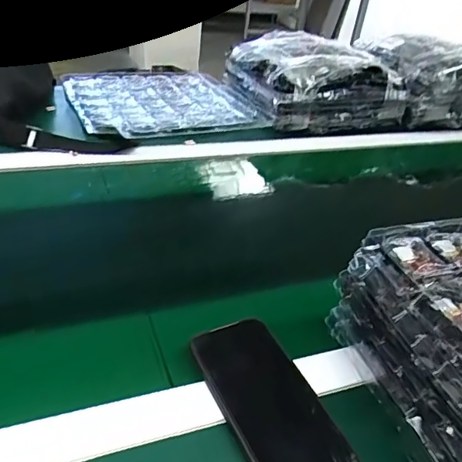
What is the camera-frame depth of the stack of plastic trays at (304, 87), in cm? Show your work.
Opposite edges: (224, 76), (404, 85)
Actual span parallel to the image plane ≈ 36.8 cm
Span in pixels = √((404 - 224)² + (85 - 76)²) = 180 px
Focal length ≈ 490 px
Depth = focal length · actual span / span in pixels = 490 · 36.8 / 180 = 100.2 cm
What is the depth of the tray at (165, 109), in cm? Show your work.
Opposite edges: (76, 114), (254, 107)
Actual span parallel to the image plane ≈ 32.5 cm
Span in pixels = √((254 - 76)² + (114 - 107)²) = 178 px
Depth = focal length · actual span / span in pixels = 490 · 32.5 / 178 = 89.5 cm
